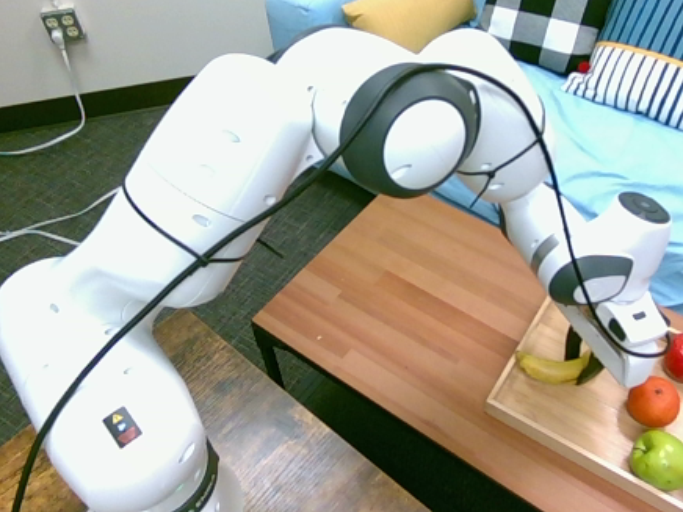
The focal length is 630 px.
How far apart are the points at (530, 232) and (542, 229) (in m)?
0.02
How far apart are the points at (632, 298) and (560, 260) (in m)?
0.14
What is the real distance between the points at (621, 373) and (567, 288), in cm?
20.2
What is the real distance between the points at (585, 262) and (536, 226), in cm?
8.5
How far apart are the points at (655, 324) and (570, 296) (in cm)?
15.5
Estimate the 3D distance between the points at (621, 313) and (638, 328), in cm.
2.8
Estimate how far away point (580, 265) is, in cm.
75.6
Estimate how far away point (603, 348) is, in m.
0.91
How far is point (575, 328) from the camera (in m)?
0.97
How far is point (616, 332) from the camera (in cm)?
84.8
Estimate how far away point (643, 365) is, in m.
0.85
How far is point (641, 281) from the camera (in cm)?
82.7
